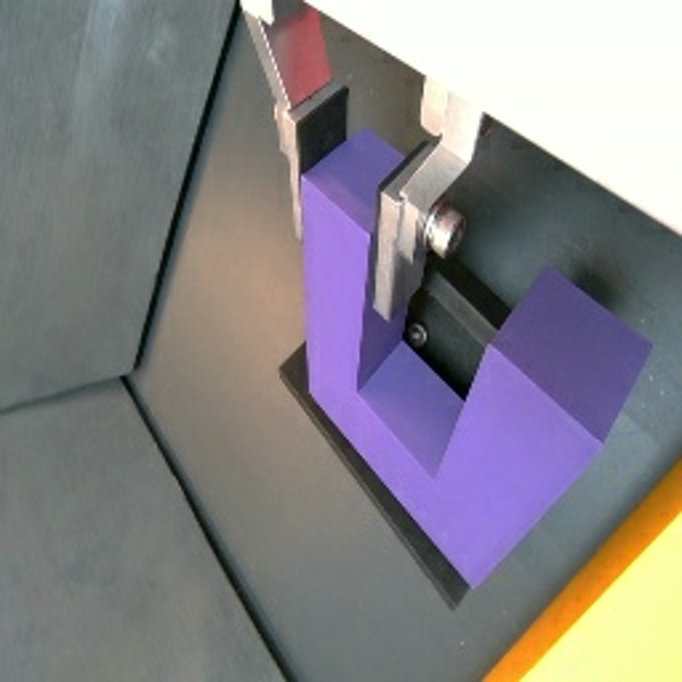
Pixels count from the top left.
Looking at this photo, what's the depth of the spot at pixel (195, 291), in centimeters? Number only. 31.5
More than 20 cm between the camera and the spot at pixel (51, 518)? Yes
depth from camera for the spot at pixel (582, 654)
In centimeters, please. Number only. 15.0
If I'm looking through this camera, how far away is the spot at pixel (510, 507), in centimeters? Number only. 12.8
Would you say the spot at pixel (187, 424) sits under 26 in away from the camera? Yes
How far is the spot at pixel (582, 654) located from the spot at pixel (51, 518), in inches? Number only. 14.2
